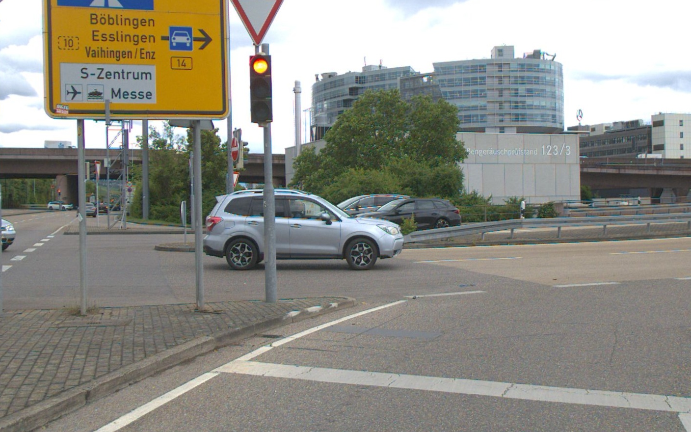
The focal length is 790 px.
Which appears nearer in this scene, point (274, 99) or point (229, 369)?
point (229, 369)

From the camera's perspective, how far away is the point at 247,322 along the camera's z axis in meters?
9.02

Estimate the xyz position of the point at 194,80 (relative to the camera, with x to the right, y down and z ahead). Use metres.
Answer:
(-1.94, -1.65, 10.19)

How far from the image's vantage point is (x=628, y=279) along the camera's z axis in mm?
15087

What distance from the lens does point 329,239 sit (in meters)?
17.4

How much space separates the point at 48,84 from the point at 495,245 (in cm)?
1775

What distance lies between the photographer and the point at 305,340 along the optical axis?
8576 millimetres

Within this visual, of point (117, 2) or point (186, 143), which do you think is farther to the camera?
point (186, 143)

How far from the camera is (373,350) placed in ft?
25.9

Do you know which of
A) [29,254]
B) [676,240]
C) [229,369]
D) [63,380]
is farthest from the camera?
[676,240]

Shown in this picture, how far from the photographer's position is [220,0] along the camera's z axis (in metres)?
10.3

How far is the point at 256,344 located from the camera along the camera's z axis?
8.27 meters

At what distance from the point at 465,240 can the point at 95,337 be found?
19.1m

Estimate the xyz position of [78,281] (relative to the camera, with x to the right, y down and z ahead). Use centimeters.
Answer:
(-515, 120, 1540)

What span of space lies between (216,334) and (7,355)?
200cm

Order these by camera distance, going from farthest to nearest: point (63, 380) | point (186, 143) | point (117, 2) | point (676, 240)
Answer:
1. point (186, 143)
2. point (676, 240)
3. point (117, 2)
4. point (63, 380)

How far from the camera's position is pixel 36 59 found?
31.6 ft

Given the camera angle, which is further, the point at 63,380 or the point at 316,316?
the point at 316,316

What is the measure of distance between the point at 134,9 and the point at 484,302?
20.7 feet

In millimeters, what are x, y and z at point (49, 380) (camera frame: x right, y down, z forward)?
(-2252, 1193, 6103)

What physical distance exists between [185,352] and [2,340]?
2.01m

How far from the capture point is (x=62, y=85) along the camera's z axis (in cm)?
975

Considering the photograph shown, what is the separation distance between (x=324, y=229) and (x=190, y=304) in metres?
6.51
